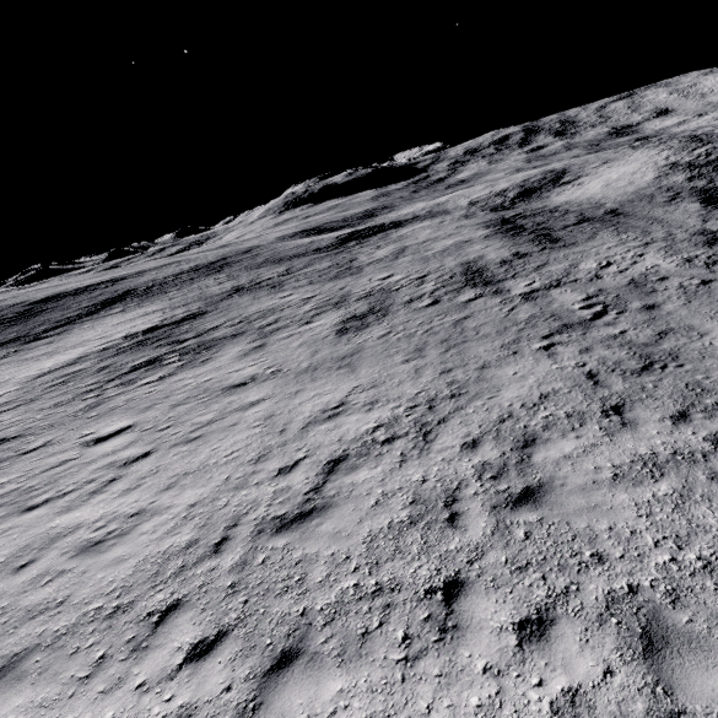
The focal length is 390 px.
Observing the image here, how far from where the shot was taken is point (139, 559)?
7.08 meters

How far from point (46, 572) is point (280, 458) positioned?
188 inches

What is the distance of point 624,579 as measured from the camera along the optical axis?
487cm

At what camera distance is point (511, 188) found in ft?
181

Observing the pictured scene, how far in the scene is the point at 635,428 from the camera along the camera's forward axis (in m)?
7.83

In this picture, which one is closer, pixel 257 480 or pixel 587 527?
pixel 587 527

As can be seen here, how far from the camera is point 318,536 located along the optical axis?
6.66 metres

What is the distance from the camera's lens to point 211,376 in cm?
1736

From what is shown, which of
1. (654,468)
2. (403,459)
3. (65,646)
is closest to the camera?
(65,646)

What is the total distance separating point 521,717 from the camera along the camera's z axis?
147 inches

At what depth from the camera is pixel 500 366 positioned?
39.0 feet

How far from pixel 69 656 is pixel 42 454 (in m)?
10.2

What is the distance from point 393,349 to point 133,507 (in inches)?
391

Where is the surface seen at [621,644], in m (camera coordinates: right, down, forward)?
(2.80, 3.05, 4.19)

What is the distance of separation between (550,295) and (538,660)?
15.8m

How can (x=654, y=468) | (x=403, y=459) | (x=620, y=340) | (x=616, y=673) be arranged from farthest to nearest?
(x=620, y=340) → (x=403, y=459) → (x=654, y=468) → (x=616, y=673)

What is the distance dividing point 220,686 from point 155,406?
41.5 ft

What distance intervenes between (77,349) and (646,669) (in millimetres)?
35626

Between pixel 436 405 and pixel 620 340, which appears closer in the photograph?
pixel 436 405

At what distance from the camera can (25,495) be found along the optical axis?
10578 mm

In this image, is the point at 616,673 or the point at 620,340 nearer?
the point at 616,673

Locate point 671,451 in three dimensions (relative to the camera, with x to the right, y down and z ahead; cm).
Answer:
(557, 164, 700)

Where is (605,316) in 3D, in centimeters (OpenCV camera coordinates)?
(872, -152, 1392)
